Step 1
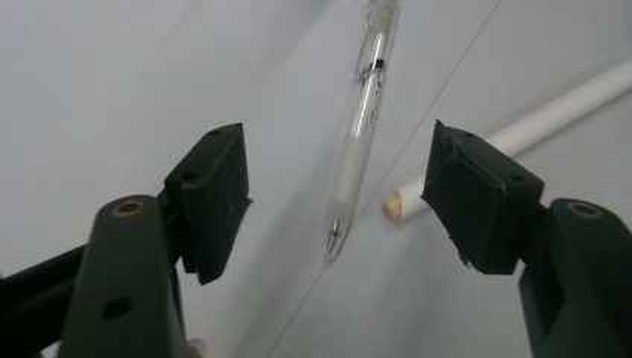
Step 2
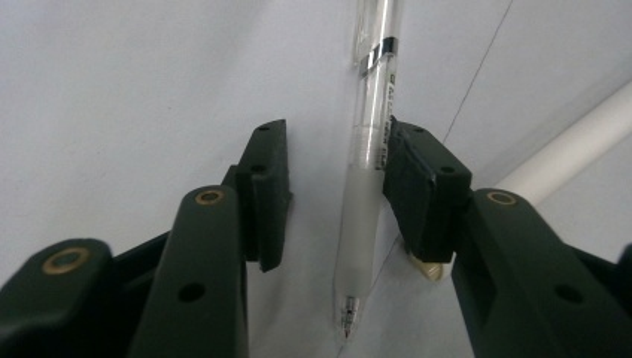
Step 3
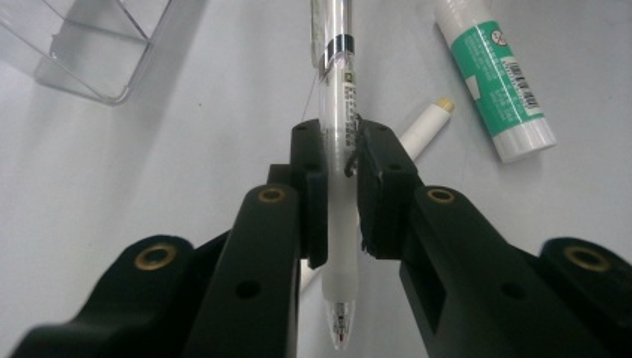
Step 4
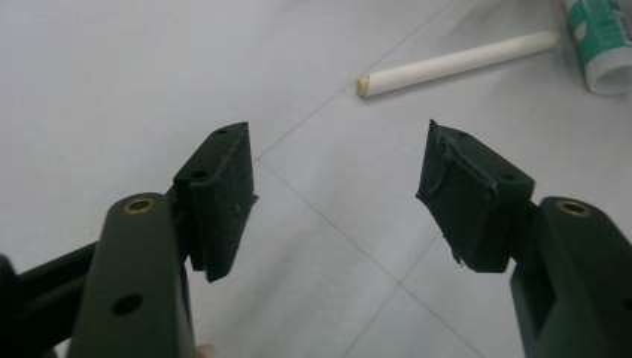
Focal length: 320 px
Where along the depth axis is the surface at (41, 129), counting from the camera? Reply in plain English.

Looks like 17.1 cm.

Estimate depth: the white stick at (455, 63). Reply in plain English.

19.8 cm.

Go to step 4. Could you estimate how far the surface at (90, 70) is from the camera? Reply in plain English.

19.2 cm, roughly.

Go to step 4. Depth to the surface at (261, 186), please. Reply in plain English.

About 16.2 cm.

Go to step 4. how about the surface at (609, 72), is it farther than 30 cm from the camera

no

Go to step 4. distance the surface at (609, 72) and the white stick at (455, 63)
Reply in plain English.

Estimated: 8.7 cm.

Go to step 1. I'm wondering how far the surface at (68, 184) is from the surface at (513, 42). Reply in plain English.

23.4 cm

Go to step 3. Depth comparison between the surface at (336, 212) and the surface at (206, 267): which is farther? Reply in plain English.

The surface at (336, 212) is the farther one.

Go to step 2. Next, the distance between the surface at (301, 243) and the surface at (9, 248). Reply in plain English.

Around 9.4 cm, point to point.

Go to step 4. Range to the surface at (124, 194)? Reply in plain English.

About 15.6 cm.

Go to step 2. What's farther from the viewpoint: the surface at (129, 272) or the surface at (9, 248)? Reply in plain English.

It would be the surface at (9, 248).

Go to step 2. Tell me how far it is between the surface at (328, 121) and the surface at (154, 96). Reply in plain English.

5.9 cm

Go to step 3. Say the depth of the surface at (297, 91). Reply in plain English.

About 18.6 cm from the camera.

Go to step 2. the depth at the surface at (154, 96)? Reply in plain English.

I'd estimate 10.8 cm.

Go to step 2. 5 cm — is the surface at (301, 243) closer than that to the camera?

no

